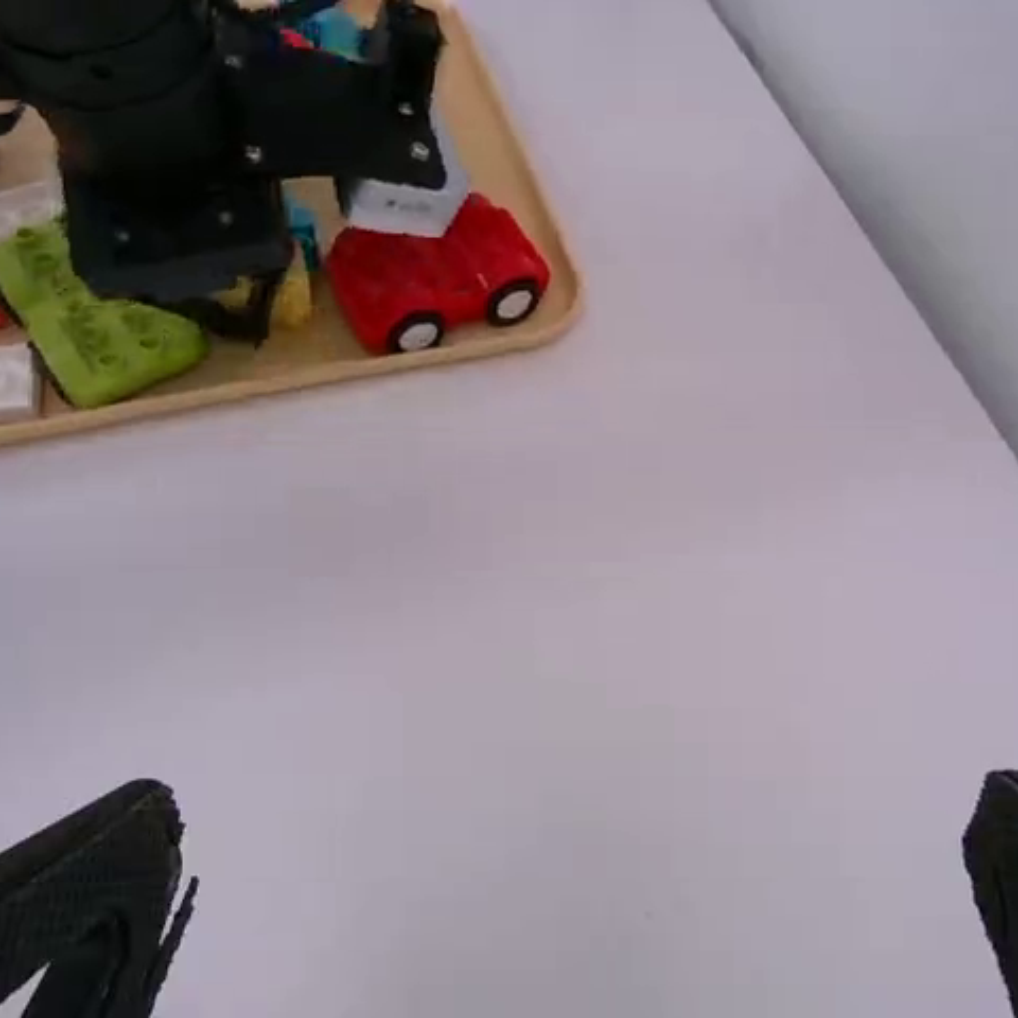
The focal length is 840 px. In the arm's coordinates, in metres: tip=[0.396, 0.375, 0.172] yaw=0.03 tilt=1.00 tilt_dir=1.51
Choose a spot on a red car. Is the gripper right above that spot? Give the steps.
Red car: at (437, 276)
Spot straight below the gripper: (497, 949)
Gap right in the picture ≈ -0.039 m
Gap up in the picture ≈ 0.260 m
Picture right, in the arm's axes = (cos(yaw), sin(yaw)) = (cos(0.03), sin(0.03)) = (1.000, 0.030)
Picture up, in the arm's axes = (-sin(yaw), cos(yaw)) = (-0.030, 1.000)
Move = gap right × picture right + gap up × picture up = -0.039 × (1.000, 0.030) + 0.260 × (-0.030, 1.000) = (-0.047, 0.259) m
New position = tip + move = (0.396, 0.375) + (-0.047, 0.259) = (0.349, 0.634) m
Distance to move = √((-0.047)² + 0.259²) = 0.263 m
Lined up (within 0.02 m)? 0.263 ≥ 0.02, so no
